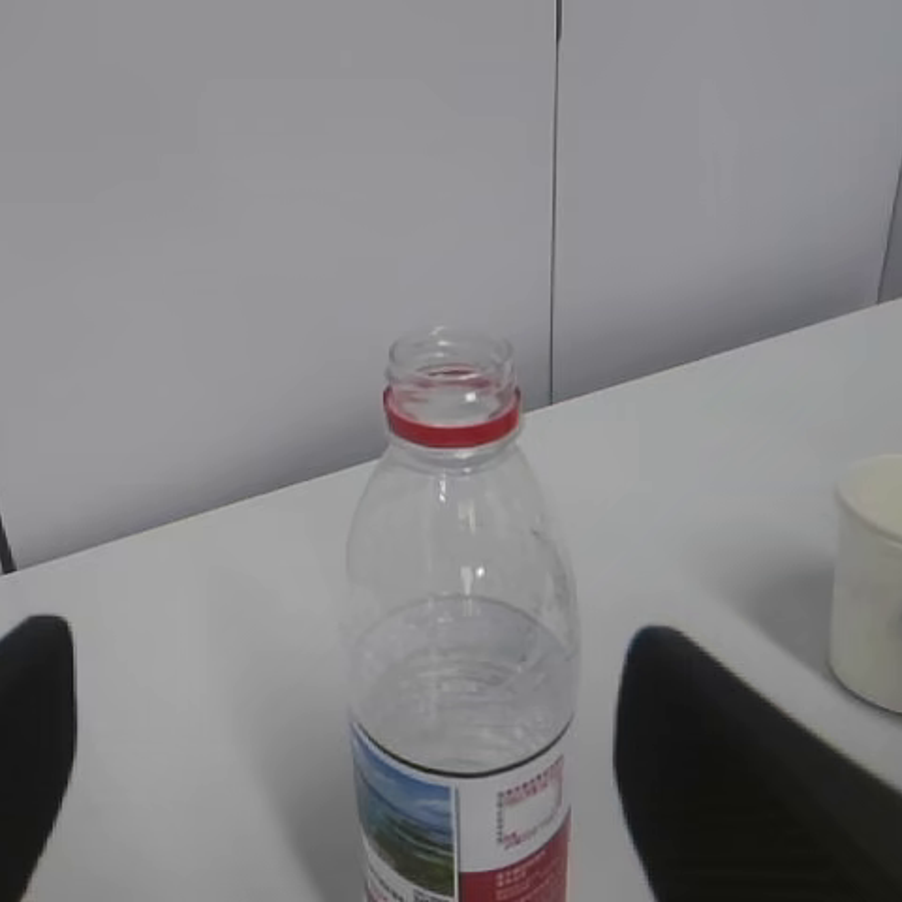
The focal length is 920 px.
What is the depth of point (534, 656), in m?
0.22
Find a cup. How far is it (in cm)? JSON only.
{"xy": [887, 564], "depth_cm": 35.6}
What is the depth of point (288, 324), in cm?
56.9
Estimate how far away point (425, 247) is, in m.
0.60
